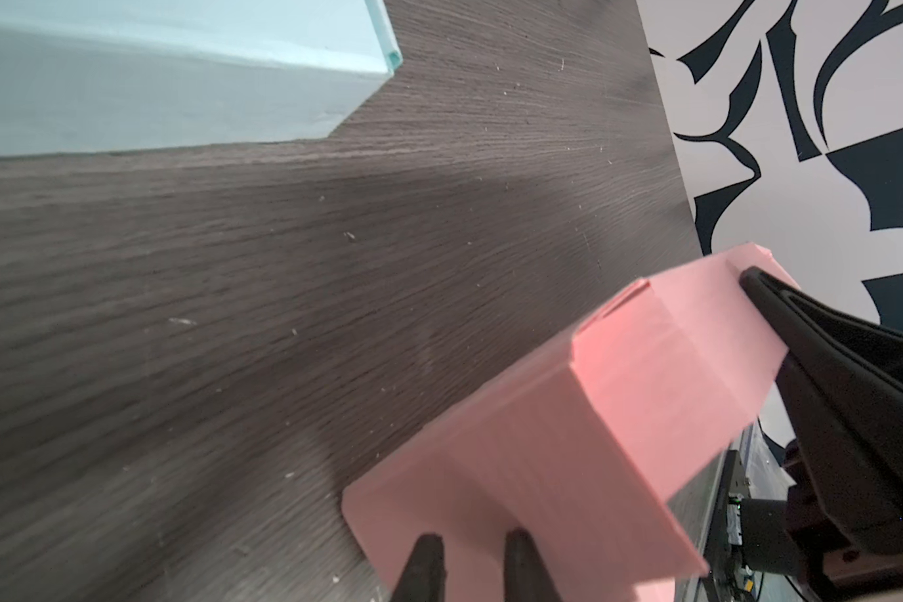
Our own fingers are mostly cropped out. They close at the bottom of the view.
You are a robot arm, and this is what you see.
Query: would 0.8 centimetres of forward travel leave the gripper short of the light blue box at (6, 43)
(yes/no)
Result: Yes.
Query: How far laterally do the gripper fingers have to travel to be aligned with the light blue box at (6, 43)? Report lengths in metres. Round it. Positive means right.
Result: -0.07
